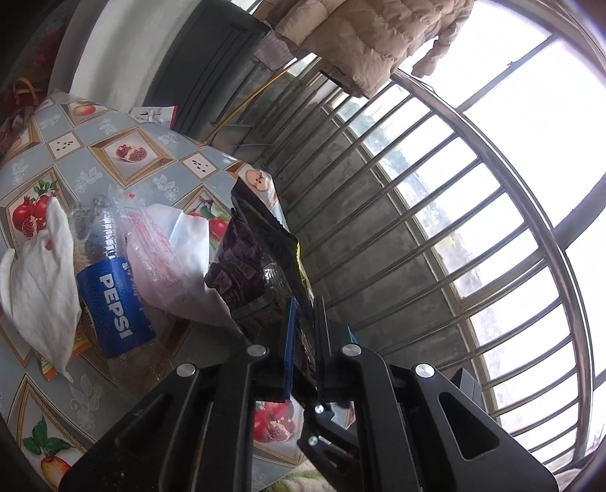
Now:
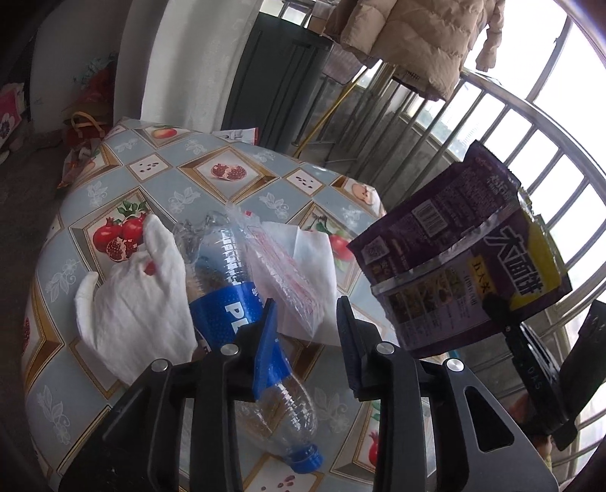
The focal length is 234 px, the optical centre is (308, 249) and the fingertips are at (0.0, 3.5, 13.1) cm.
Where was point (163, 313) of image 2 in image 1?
[56, 284]
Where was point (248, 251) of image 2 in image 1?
[123, 231]
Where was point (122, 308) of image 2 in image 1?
[29, 279]
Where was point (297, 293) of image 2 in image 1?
[160, 269]
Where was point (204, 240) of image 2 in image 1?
[95, 220]
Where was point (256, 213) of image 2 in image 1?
[142, 195]
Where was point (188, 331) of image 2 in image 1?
[73, 299]
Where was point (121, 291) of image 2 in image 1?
[28, 265]
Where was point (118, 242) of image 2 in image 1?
[31, 220]
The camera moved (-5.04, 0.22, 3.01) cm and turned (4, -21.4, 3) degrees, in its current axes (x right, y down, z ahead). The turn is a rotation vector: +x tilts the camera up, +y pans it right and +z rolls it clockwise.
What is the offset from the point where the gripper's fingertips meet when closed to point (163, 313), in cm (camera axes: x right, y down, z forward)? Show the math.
Same point in image 1: (56, 284)
Lens distortion: too large to triangulate
Depth ≈ 13.1 cm
Right of the camera ≈ -9.8 cm
Down from the camera ≈ 4.3 cm
Offset = (right, down, depth) - fingertips = (-9.8, 4.3, 13.1) - (0.0, 3.5, 13.1) = (-9.8, 0.8, 0.0) cm
Between the fingers? no
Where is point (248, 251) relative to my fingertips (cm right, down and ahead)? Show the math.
Same point in image 1: (123, 231)
Lens distortion: too large to triangulate
Depth ≈ 17.8 cm
Right of the camera = (x - centre x) * depth / focal length = (248 - 308) * 17.8 / 234 = -4.6 cm
Down from the camera = (y - centre y) * depth / focal length = (251 - 249) * 17.8 / 234 = 0.2 cm
Offset = (right, down, depth) - fingertips = (-4.6, 0.2, 17.8) - (0.0, 3.5, 13.1) = (-4.6, -3.3, 4.7) cm
Between the fingers? no
